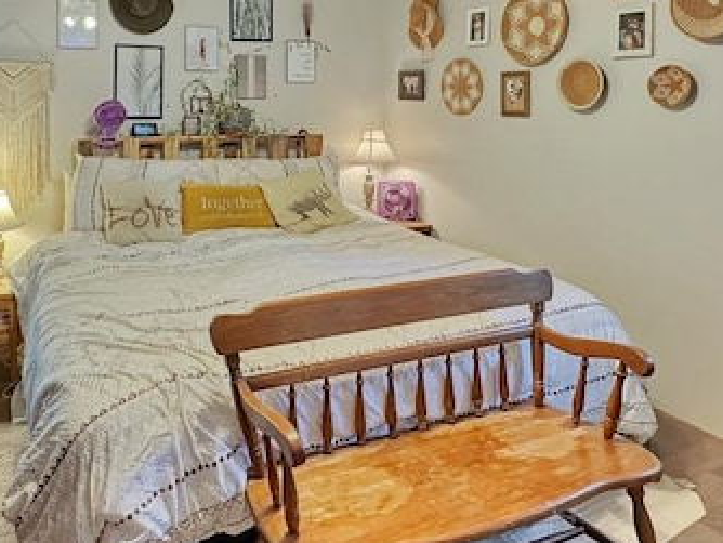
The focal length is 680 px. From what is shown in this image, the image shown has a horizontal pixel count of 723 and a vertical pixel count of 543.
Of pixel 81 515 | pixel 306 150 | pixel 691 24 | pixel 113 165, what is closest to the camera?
pixel 81 515

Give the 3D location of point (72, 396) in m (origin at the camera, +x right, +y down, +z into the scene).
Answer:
(-0.75, 0.32, 1.72)

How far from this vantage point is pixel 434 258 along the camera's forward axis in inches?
121

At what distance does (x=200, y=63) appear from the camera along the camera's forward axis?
157 inches

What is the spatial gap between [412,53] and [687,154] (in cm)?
198

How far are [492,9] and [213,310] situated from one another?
2599mm

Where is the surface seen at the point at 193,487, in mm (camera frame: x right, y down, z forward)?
(-433, 545, 1749)

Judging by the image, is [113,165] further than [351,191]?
No

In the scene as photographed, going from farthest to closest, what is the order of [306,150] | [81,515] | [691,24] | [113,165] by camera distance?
[306,150] → [113,165] → [691,24] → [81,515]

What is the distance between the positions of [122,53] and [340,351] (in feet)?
8.54

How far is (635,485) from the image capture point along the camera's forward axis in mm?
1911

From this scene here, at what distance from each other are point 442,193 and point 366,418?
259 centimetres

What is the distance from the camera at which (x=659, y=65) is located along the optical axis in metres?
3.09

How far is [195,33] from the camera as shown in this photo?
12.9ft

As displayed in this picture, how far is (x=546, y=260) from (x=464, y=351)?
1.78m

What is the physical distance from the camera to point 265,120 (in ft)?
14.1

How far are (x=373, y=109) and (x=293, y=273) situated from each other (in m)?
2.34

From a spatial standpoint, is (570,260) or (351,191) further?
(351,191)

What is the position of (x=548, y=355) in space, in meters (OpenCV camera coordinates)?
(0.60, 0.27, 2.43)

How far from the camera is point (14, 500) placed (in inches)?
65.5

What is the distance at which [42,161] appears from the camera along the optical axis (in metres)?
3.60

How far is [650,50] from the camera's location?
311cm

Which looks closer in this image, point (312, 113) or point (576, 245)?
point (576, 245)
